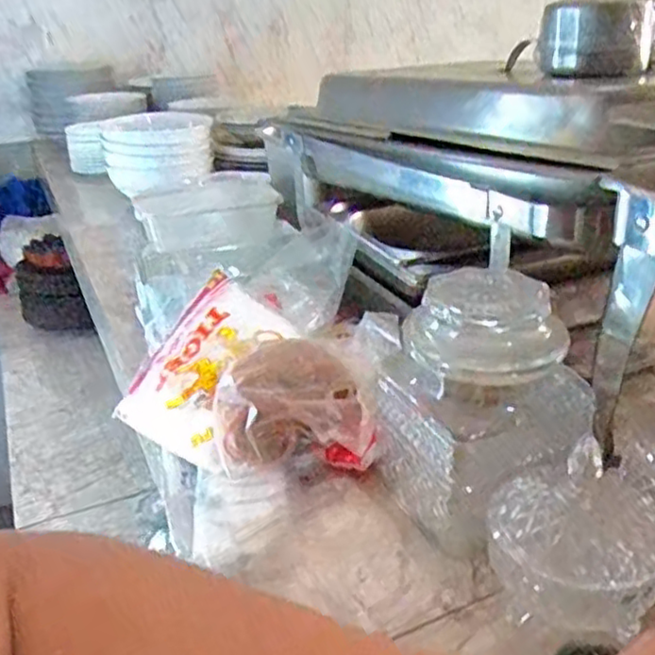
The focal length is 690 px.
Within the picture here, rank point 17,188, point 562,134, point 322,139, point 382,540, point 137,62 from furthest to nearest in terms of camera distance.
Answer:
point 137,62, point 17,188, point 322,139, point 562,134, point 382,540

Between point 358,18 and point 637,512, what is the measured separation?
2.14 m

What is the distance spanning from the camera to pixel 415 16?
2378mm

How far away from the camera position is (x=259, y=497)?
470 millimetres

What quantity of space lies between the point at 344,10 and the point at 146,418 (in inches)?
74.45

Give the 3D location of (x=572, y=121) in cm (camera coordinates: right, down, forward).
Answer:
(18.2, -15.3, 50.2)

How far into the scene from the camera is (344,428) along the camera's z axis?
1.598ft

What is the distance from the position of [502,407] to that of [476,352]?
0.118 feet

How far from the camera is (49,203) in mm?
1662

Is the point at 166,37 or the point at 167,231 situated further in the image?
the point at 166,37

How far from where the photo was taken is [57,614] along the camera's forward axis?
0.26 metres

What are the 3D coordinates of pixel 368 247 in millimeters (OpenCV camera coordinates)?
(40, -78, 669)

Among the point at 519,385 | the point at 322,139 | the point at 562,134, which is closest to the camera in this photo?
the point at 519,385

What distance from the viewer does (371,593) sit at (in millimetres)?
423

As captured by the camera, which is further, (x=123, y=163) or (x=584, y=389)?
(x=123, y=163)

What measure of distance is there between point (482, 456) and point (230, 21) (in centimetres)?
190.3

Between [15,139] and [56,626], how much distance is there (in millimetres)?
1866

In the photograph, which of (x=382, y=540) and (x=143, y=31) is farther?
(x=143, y=31)

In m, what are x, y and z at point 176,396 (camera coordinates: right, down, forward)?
(-0.124, 0.057, 0.569)

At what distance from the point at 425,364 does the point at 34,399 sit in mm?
966

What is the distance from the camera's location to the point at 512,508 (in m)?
0.38

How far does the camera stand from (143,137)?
4.005 feet

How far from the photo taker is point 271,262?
2.347 feet
